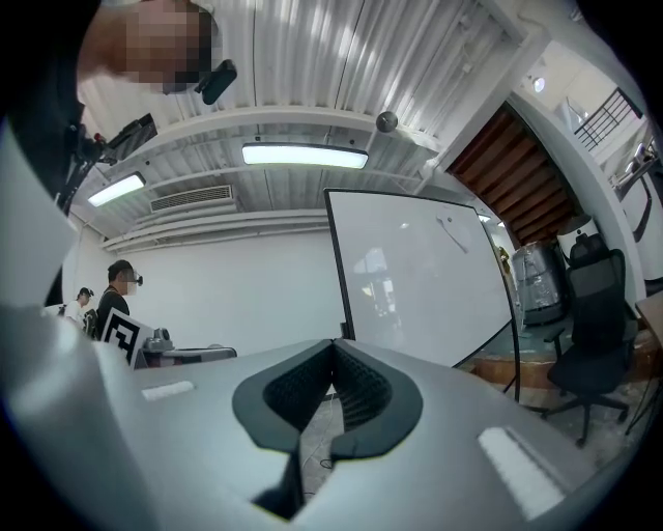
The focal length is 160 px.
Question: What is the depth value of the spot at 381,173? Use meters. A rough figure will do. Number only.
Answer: 1.7

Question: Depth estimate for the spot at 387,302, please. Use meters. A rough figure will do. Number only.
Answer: 0.6

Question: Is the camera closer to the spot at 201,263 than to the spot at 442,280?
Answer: no

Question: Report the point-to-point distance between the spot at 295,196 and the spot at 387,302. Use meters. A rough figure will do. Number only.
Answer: 2.1

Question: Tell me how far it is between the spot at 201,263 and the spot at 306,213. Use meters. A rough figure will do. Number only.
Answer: 1.8

